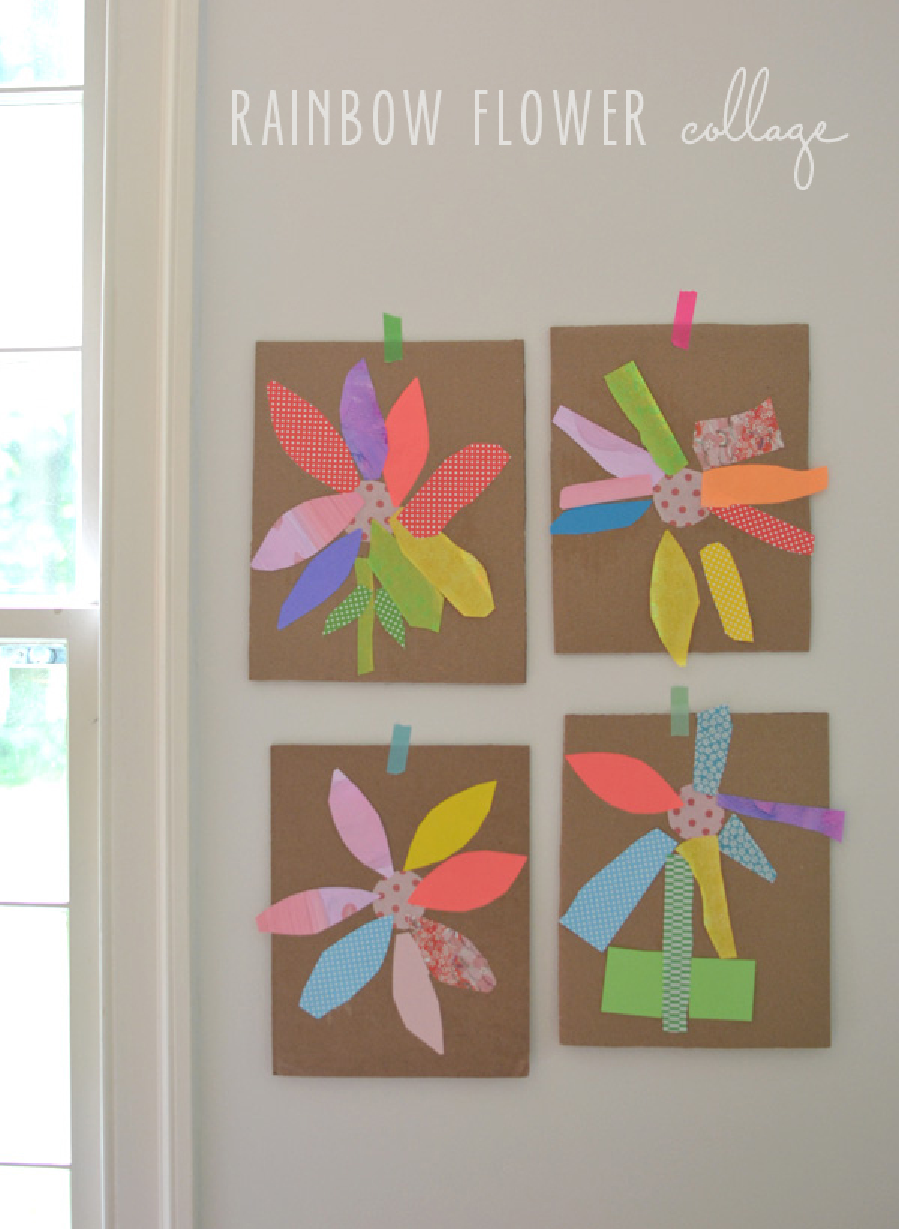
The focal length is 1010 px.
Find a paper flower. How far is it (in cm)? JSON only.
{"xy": [679, 867], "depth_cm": 81.8}
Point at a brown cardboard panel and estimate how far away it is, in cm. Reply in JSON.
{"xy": [478, 528], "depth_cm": 82.7}
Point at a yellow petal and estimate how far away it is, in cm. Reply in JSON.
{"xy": [673, 597], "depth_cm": 82.1}
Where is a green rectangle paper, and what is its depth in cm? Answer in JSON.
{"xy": [703, 991], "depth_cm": 81.5}
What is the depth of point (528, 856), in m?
0.83
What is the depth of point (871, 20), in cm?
82.3
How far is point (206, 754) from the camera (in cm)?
84.5
